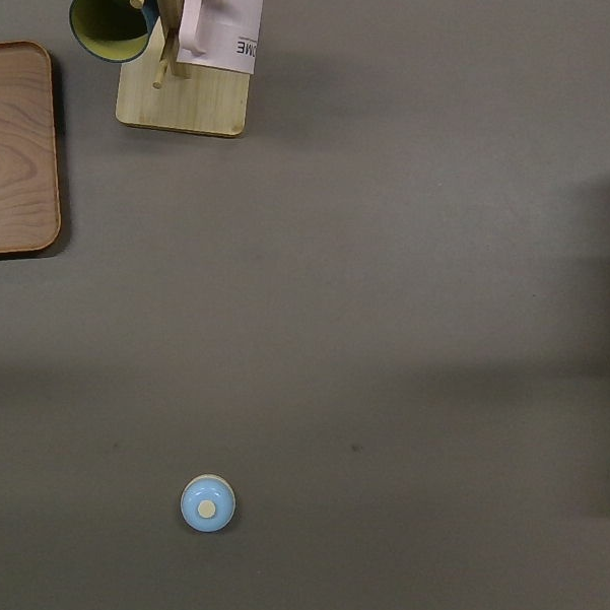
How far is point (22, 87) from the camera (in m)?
0.873
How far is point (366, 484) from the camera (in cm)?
83.7
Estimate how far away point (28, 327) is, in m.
0.848
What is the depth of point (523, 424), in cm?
84.2
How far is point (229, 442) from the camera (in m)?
0.839
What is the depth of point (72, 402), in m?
0.841
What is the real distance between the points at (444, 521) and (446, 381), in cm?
16.7
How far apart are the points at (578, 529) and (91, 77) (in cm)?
81.4
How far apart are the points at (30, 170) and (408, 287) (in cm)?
48.4
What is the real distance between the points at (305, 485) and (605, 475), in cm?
36.4
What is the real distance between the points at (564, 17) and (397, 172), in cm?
29.4
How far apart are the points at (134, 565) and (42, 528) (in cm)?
11.9
